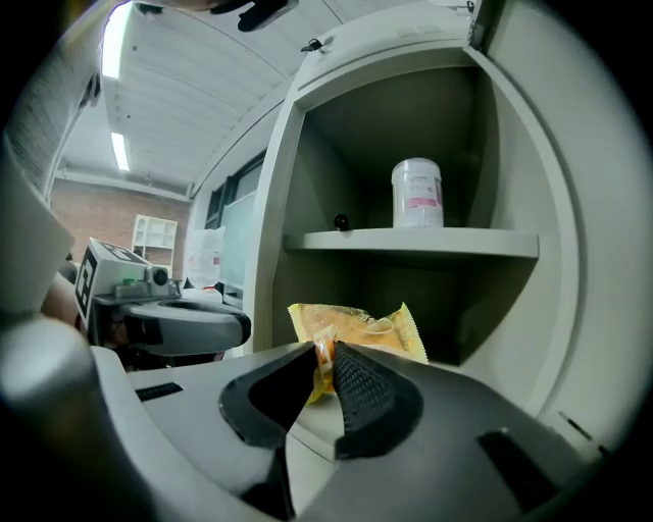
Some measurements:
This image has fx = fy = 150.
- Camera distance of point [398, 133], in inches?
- 9.1 inches
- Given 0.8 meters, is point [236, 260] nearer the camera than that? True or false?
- false
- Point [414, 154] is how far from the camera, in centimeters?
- 27.9 centimeters
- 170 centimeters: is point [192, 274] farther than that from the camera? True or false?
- false
